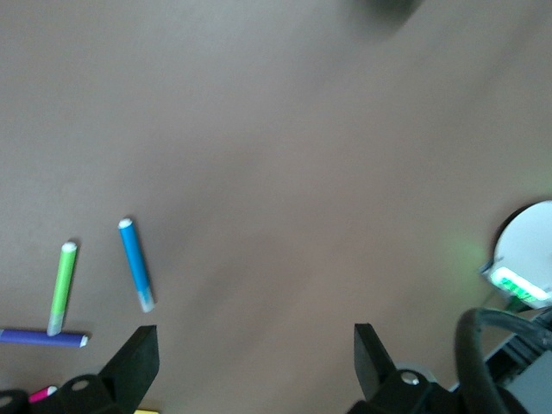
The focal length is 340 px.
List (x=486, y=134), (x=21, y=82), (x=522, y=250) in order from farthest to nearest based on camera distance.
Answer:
(x=522, y=250) > (x=486, y=134) > (x=21, y=82)

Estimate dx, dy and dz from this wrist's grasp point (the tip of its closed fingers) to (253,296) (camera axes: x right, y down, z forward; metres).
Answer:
(-0.026, 0.068, 0.323)

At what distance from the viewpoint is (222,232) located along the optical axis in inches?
17.33

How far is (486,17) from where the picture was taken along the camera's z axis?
41.3cm

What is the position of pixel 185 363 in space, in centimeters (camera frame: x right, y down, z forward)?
(-14.0, 23.6, 50.4)

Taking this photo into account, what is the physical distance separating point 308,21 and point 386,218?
28.2 cm

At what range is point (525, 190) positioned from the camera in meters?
0.527

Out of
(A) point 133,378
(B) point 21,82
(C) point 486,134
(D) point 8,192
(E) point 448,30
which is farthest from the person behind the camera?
(C) point 486,134

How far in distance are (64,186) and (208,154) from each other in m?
0.167

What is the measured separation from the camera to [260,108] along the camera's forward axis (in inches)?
15.50

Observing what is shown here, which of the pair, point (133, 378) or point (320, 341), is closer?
point (133, 378)

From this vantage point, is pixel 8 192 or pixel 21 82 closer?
pixel 21 82

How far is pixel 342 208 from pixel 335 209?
1.1 centimetres

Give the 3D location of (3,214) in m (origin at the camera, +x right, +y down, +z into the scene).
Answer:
(-0.312, 0.007, 0.375)

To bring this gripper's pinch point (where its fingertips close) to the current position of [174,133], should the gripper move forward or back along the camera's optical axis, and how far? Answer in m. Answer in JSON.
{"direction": "forward", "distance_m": 0.220}

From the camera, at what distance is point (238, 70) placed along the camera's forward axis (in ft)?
1.228

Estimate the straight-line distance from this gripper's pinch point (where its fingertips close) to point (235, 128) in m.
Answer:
0.282

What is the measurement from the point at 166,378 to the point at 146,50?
1.493 feet

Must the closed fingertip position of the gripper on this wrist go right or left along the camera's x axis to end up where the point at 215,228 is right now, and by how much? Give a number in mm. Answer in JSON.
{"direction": "left", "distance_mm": 71}

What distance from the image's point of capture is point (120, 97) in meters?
0.359

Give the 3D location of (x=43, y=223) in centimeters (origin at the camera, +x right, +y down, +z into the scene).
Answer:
(-27.5, 1.8, 38.8)

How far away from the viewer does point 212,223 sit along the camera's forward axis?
0.433 m

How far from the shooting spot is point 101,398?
96mm

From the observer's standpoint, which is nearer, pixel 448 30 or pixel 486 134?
pixel 448 30

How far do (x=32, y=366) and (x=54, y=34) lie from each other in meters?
0.421

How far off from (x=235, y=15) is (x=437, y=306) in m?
0.545

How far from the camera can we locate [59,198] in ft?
1.253
